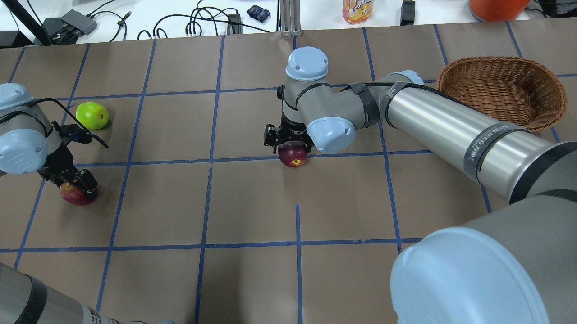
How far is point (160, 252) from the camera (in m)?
0.797
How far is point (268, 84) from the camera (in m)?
0.992
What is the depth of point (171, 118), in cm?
95.9
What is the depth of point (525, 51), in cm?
98.8
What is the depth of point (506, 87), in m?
0.914
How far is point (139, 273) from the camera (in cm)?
77.5
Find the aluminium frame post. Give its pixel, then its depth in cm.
(290, 10), 97.7 cm
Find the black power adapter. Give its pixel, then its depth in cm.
(408, 8), 116.6 cm
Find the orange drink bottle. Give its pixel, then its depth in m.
(354, 11), 1.149 m
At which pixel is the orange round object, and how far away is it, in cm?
(490, 10), 109.9 cm
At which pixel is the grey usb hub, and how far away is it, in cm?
(84, 24), 122.6 cm
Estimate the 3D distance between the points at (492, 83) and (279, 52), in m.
0.659
